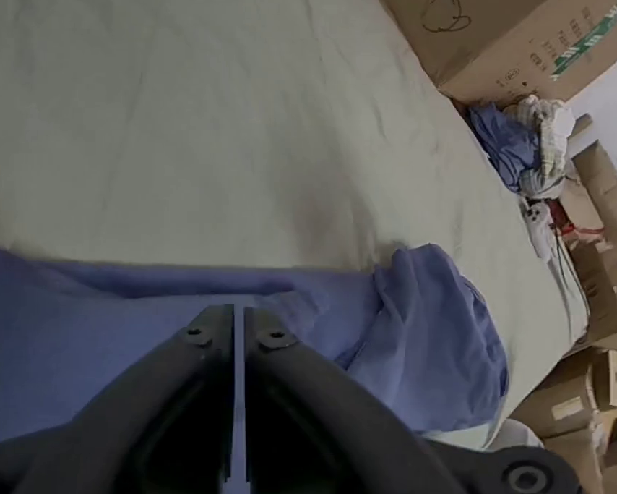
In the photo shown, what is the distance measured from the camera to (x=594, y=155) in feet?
5.044

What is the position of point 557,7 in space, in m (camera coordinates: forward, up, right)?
(0.648, 0.437, 0.536)

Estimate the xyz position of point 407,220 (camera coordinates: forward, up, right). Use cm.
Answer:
(47.4, 2.8, 11.6)

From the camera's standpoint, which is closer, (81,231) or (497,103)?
(81,231)

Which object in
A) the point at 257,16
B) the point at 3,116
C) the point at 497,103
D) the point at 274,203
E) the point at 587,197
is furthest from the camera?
the point at 587,197

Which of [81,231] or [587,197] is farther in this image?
[587,197]

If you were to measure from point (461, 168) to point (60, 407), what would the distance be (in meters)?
0.671

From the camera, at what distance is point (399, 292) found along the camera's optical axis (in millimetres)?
341

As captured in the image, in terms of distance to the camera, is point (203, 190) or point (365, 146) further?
point (365, 146)

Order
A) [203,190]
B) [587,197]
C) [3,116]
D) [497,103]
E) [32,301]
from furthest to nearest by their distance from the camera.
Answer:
[587,197] > [497,103] > [203,190] > [3,116] > [32,301]

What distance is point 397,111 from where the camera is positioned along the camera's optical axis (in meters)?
0.591

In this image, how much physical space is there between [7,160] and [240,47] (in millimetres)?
279

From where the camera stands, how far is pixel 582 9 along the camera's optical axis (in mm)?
665

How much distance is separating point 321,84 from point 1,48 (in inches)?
14.08

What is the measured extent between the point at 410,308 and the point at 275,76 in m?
0.272

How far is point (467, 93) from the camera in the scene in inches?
34.01

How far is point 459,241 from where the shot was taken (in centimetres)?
55.1

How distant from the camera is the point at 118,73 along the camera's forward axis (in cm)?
26.9

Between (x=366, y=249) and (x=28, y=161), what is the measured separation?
0.299 metres

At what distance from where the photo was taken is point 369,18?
72.3 cm

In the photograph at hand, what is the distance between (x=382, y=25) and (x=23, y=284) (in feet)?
2.694

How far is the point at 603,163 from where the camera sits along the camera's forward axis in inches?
59.45

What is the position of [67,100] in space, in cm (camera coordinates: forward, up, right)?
(23.1, 9.2, -16.3)
